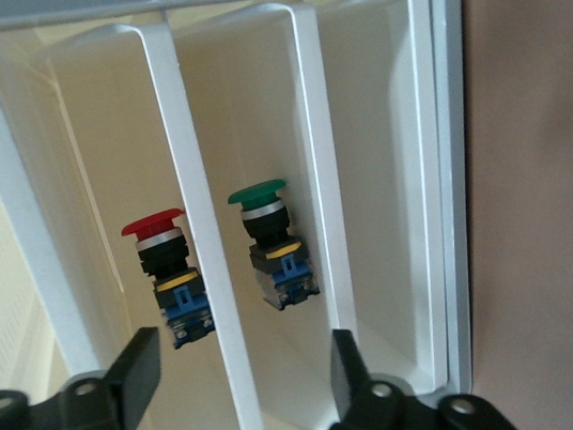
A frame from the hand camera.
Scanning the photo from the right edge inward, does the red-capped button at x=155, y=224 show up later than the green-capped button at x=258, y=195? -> yes
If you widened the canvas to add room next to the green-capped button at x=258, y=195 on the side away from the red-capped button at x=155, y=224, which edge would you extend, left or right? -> right
